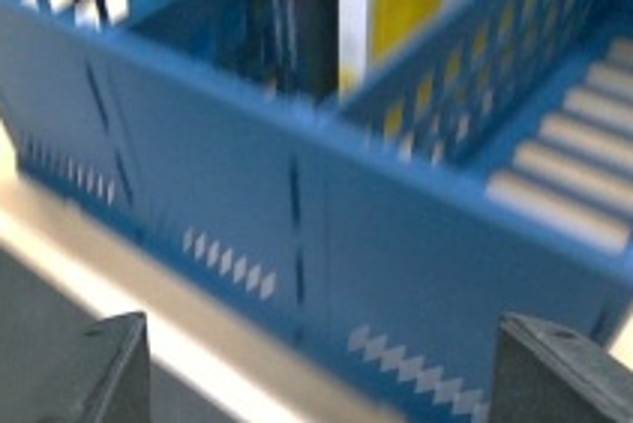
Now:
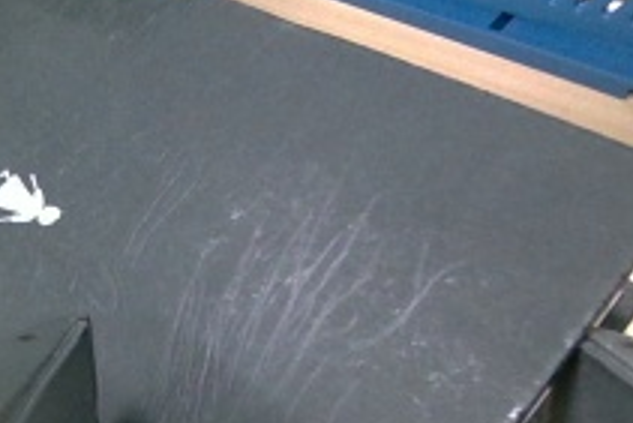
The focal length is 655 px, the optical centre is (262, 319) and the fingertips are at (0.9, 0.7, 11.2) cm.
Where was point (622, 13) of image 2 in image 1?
[370, 363]
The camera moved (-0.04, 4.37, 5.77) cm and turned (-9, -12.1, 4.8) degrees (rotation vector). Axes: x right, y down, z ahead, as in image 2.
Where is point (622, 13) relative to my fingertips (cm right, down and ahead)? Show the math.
Match in image 1: (370, 363)
Lens distortion: small
Corrected for the turn = (370, 363) rotated by (9, 12.1, -4.8) degrees = (519, 243)
Disparity in y = 243 − 13 = 230 px
Pixels from centre = 243 − 319 = -76 px
Depth = (focal length × move down − pixels from centre × move ahead) / disparity = (655 × 4.37 − (-76) × 5.77) / 230 = (2862.35 − (-438.52)) / 230 = 3300.87 / 230 = 14.4 cm
Right of the camera = (x − centre x) × depth / focal length = (622 − 262) × 14.4 / 655 = 7.9 cm
Down from the camera = (y − centre y) × depth / focal length = (13 − 319) × 14.4 / 655 = -6.7 cm
From the fingertips = (right, down, depth) − fingertips = (7.9, -6.7, 14.4) − (0.9, 0.7, 11.2) = (7.0, -7.4, 3.2) cm
Between the fingers? no
